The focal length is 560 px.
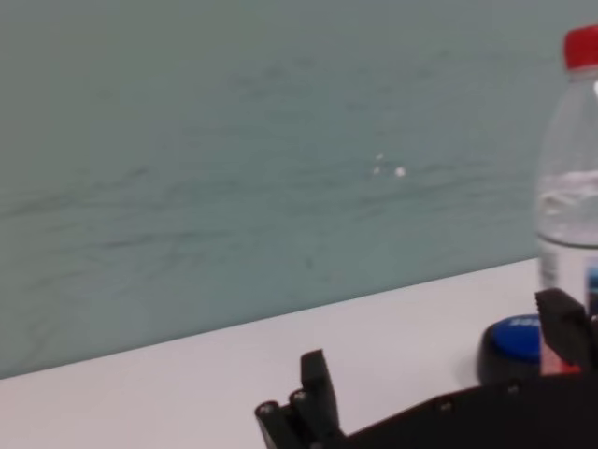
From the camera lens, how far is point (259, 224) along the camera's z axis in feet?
1.77

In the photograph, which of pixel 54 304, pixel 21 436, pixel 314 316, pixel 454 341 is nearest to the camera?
pixel 21 436

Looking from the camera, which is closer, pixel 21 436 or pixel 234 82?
pixel 21 436

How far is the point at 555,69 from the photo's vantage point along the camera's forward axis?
1.959 ft

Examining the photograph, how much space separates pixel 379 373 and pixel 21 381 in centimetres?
31.1

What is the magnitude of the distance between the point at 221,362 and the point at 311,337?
0.08 meters

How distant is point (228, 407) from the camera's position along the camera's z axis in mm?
411

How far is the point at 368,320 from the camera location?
1.732 ft

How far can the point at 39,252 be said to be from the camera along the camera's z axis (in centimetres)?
48.8

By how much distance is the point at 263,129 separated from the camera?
0.52m

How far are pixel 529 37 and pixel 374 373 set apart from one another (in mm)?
384

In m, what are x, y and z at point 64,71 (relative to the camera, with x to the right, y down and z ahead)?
(-0.197, -0.133, 0.462)

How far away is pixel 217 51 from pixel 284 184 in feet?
0.44

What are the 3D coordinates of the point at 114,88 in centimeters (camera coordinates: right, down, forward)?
(-16.1, -12.3, 47.6)

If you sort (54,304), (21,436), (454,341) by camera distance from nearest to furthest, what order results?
(21,436)
(454,341)
(54,304)

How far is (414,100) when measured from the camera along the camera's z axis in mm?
558

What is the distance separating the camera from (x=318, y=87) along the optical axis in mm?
527

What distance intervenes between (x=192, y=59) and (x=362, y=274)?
26.6cm

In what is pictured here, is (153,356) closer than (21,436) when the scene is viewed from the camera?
No

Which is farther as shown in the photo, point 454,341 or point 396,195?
point 396,195

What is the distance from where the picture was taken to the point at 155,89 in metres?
0.49

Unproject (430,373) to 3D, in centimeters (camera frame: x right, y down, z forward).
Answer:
(9.3, 10.4, 42.4)

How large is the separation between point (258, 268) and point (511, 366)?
0.26 m
